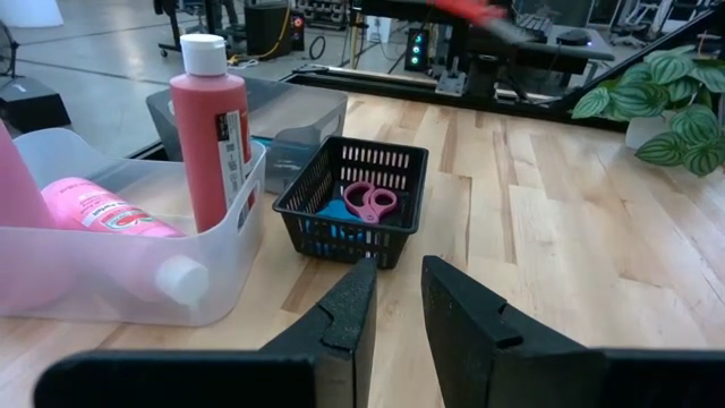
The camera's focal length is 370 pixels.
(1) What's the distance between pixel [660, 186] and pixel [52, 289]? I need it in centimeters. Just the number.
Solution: 64.1
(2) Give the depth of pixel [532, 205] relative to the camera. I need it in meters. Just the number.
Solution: 0.417
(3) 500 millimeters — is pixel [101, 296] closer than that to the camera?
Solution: yes
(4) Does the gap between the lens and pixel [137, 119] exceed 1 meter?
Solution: yes
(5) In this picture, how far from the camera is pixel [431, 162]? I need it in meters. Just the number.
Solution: 0.494
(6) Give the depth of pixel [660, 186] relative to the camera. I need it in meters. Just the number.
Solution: 0.476
